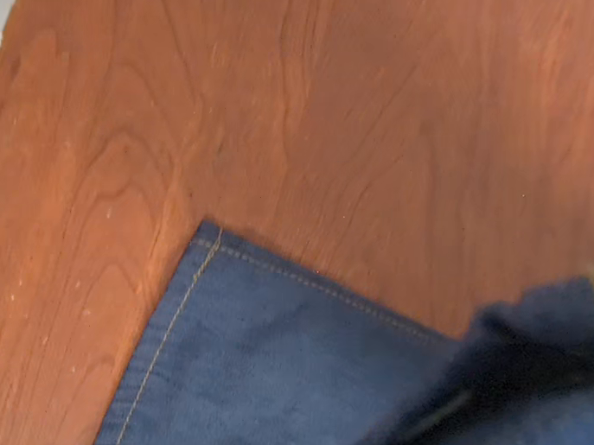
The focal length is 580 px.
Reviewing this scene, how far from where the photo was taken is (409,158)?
1.237 feet

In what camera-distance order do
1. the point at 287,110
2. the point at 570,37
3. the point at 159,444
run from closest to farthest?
the point at 159,444, the point at 287,110, the point at 570,37

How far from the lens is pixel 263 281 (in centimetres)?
35.5

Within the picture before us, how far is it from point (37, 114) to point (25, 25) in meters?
0.06

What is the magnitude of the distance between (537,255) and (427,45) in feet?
0.49

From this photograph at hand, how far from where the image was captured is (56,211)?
34.6cm

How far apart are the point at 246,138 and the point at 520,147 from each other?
0.18 meters

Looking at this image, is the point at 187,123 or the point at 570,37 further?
the point at 570,37

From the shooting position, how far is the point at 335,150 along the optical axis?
37.1 cm

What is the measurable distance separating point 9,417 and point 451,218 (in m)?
0.29

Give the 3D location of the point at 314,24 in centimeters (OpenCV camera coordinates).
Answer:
(1.1, -12.2, 37.8)

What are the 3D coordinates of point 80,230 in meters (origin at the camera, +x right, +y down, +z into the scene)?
(-0.129, 0.004, 0.346)

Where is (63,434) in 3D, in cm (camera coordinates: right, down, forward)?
(-13.3, 11.2, 33.4)

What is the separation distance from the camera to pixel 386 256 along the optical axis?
368 mm

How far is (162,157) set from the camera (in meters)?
0.36

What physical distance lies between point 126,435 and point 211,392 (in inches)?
2.04

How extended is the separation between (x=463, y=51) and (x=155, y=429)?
0.30 metres

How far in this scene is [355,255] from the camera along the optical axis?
14.40 inches

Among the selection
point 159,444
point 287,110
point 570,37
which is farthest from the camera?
point 570,37

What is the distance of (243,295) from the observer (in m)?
0.35

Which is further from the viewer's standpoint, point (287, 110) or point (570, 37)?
point (570, 37)

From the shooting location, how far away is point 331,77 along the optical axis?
14.81 inches

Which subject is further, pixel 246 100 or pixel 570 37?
pixel 570 37
